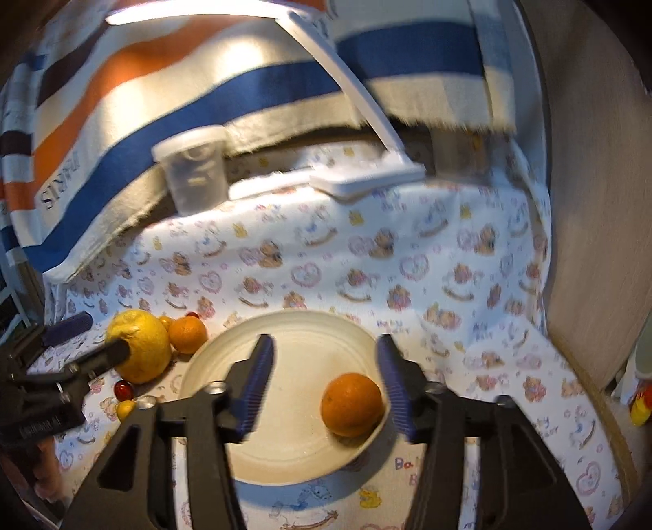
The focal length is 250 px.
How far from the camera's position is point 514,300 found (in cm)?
27.9

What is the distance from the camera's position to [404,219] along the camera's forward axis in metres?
0.26

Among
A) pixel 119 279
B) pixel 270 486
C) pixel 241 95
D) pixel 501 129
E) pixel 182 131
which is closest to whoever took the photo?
pixel 270 486

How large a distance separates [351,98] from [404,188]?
12.3 centimetres

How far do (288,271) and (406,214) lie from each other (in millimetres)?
152

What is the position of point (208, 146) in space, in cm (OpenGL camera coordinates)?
(-14.6, 15.9, -25.4)

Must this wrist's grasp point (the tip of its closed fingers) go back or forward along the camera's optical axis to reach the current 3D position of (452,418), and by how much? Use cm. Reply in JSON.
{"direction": "back", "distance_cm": 7.1}

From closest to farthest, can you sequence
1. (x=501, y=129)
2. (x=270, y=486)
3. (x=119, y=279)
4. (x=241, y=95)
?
(x=270, y=486)
(x=501, y=129)
(x=241, y=95)
(x=119, y=279)

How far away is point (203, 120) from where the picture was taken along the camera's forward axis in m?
0.28

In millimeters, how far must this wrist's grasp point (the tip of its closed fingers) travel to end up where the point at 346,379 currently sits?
57

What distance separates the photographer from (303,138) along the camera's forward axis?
33.8 cm

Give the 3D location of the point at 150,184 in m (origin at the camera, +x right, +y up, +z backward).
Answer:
(-0.241, 0.124, -0.266)

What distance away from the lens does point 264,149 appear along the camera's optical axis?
34.5cm

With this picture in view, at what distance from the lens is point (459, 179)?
258mm

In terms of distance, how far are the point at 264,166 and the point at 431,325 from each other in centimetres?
32.9

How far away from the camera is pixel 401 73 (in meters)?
0.18

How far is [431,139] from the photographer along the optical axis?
0.904ft

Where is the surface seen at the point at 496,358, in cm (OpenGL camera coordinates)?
(20.1, -9.8, -23.5)

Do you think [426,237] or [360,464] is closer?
[360,464]

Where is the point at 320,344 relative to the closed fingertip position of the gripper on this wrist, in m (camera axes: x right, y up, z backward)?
(-0.008, -0.036, -0.125)

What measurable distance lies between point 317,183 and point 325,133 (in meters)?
0.13

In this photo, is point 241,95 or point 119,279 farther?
point 119,279

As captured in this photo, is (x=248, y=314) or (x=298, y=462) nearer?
(x=298, y=462)

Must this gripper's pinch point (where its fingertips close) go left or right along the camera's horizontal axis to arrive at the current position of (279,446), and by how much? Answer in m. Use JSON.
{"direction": "left", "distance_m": 0.038}

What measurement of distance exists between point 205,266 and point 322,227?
162mm

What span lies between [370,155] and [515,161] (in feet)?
0.69

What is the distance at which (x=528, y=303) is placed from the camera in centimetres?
27.1
